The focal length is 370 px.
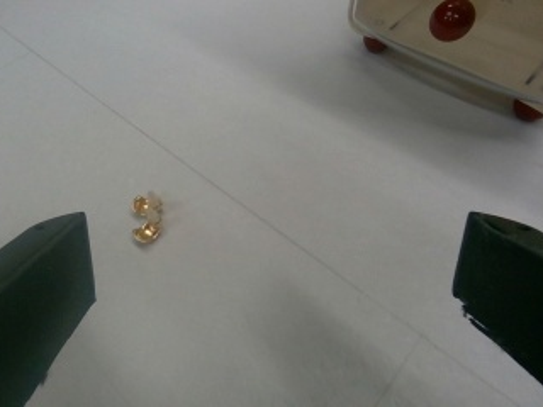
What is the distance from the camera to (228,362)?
0.460ft

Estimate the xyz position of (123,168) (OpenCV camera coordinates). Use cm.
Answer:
(-8.0, -1.9, 19.2)

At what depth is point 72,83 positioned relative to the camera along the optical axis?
23.1 centimetres

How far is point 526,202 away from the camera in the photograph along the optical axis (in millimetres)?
179

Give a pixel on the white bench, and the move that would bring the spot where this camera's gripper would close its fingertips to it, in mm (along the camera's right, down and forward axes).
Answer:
(287, 280), offset (8, 26, 45)

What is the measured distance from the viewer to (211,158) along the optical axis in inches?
7.68

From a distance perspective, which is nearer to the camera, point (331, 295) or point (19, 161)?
point (331, 295)

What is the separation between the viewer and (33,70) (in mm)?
240

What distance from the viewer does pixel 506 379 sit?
0.139m

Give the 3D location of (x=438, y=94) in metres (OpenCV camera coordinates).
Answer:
(0.094, -0.062, 0.218)

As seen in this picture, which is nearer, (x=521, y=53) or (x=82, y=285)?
(x=82, y=285)

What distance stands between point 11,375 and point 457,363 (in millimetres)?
142

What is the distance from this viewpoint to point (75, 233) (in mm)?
77

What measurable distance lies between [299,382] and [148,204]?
0.339 feet

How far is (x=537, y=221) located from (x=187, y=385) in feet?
0.541

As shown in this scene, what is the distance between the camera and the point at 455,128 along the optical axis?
0.204m

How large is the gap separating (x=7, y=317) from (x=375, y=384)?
123mm

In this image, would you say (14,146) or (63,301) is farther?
(14,146)
